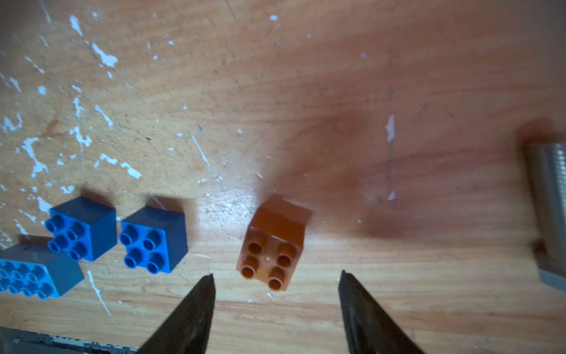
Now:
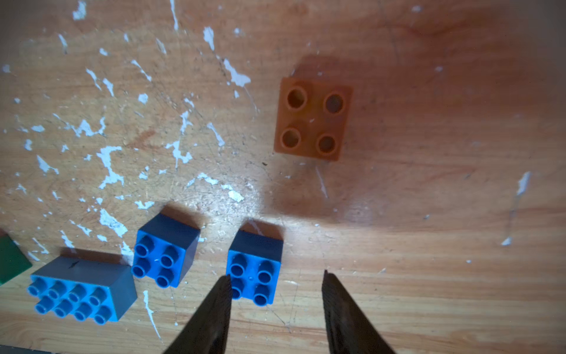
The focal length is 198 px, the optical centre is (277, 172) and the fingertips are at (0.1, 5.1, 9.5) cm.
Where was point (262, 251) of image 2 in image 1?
[155, 223]
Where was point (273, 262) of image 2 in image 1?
[159, 231]
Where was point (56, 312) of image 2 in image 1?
[10, 290]
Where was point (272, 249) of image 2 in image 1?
[166, 220]
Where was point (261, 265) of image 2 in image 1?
[148, 234]
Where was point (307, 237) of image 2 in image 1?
[203, 209]
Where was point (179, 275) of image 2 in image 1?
[93, 250]
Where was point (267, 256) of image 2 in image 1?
[154, 226]
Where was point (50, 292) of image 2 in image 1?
[1, 272]
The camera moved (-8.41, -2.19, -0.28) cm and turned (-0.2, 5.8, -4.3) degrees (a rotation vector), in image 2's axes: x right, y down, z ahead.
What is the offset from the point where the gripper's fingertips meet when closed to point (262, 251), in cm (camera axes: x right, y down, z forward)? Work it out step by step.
In image 1: (155, 223)
Lens distortion: small
Without the rotation = (155, 223) rotated by (0.2, -5.8, 4.3) degrees = (122, 215)
Shift in x = 122 - 262 = -140 px
Pixels from centre = 122 - 277 = -155 px
Depth = (focal length · move right - pixels from centre · move ahead) / shift = (198 · (-8.41) - (-155) · (-0.28)) / (-140) = (-1665.18 - 43.4) / (-140) = -1708.58 / (-140) = 12.2 cm
Right of the camera ≈ -0.9 cm
Down from the camera ≈ 4.5 cm
From the fingertips = (right, down, depth) - fingertips = (-0.9, 4.5, 12.2) - (0.1, 5.1, 9.5) = (-1.0, -0.6, 2.7) cm
Would the fingertips close on that exact spot? no
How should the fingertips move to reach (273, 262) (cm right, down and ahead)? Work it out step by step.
In image 1: (159, 231)
Lens distortion: small
Without the rotation = (159, 231) rotated by (0.2, -5.8, 4.3) degrees = (126, 224)
Shift in x = 126 - 273 = -147 px
Pixels from centre = 126 - 277 = -151 px
Depth = (focal length · move right - pixels from centre · move ahead) / shift = (198 · (-8.41) - (-151) · (-0.28)) / (-147) = (-1665.18 - 42.28) / (-147) = -1707.46 / (-147) = 11.6 cm
Right of the camera ≈ -0.2 cm
Down from the camera ≈ 4.9 cm
From the fingertips = (right, down, depth) - fingertips = (-0.2, 4.9, 11.6) - (0.1, 5.1, 9.5) = (-0.3, -0.2, 2.1) cm
Would the fingertips close on that exact spot? no
